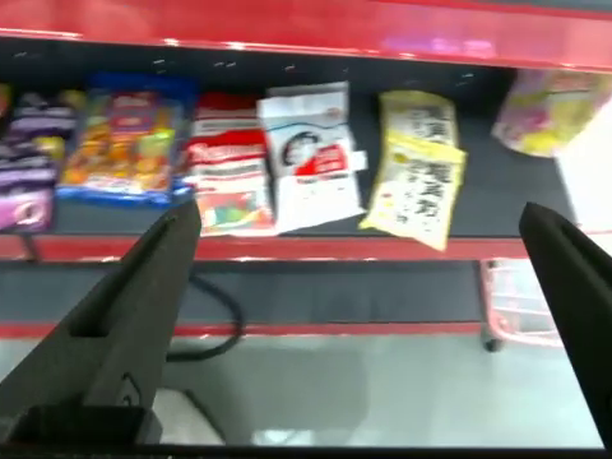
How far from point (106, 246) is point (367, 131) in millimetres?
455

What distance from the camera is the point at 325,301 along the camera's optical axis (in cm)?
100.2

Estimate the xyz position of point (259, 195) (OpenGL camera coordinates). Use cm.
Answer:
(-6.9, 5.0, -64.0)

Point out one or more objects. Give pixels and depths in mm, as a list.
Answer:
- pale floor (341, 381): 1011 mm

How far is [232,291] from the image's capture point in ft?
3.28

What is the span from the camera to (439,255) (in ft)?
2.20

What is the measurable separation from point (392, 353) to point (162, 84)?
791mm

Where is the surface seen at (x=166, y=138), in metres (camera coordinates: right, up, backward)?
(-0.216, 0.141, -0.665)

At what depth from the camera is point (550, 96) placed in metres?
0.65

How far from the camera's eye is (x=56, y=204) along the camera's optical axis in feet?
2.09

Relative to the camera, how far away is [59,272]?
996 mm

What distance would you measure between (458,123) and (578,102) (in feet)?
0.62

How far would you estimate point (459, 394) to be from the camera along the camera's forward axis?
1.02m

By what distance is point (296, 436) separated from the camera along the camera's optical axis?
96.5 centimetres

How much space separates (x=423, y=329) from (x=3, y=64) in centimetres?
98.4

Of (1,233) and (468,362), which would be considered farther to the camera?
(468,362)

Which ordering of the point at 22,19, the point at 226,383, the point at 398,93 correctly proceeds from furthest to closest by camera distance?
the point at 226,383, the point at 398,93, the point at 22,19

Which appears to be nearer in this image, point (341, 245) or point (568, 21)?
point (568, 21)
